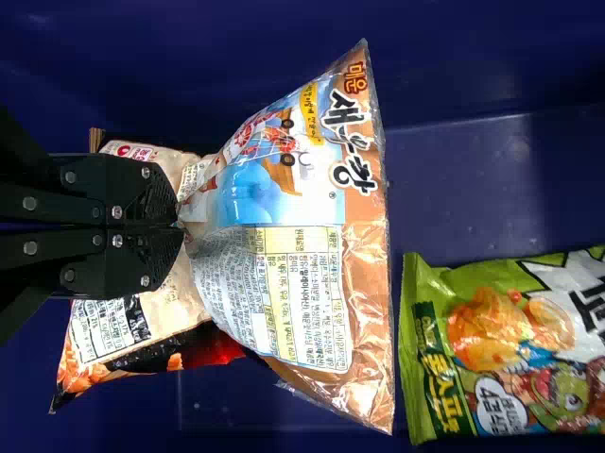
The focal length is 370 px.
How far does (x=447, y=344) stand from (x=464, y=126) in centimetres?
15.3

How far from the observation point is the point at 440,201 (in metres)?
0.27

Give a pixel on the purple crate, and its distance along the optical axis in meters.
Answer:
(510,170), 0.259 meters

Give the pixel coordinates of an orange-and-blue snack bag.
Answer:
(354, 265)

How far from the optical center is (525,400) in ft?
0.70

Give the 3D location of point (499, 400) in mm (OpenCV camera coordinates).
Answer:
(113, 104, 217)

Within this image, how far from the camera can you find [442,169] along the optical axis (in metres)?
0.27

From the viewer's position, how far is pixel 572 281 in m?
0.22

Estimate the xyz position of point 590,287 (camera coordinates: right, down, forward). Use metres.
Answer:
(0.166, 0.037, 0.216)

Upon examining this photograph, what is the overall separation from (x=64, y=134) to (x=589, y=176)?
0.35 meters

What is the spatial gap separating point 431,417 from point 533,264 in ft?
0.38

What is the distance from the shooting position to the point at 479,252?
0.842ft

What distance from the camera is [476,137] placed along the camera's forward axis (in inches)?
10.43

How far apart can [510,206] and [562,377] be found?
11.1cm

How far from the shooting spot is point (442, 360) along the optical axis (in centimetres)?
22.5

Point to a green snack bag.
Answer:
(501, 344)

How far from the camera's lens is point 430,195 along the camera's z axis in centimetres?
26.6
